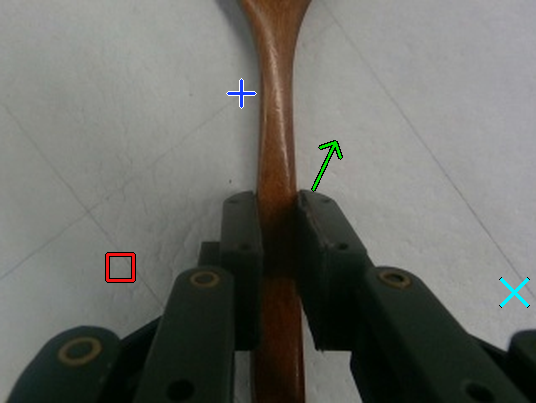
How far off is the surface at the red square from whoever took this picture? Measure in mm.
about 108 mm

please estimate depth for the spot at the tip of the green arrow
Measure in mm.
about 110 mm

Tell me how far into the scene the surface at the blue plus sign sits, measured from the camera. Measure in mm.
about 107 mm

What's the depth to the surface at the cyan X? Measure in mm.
about 120 mm

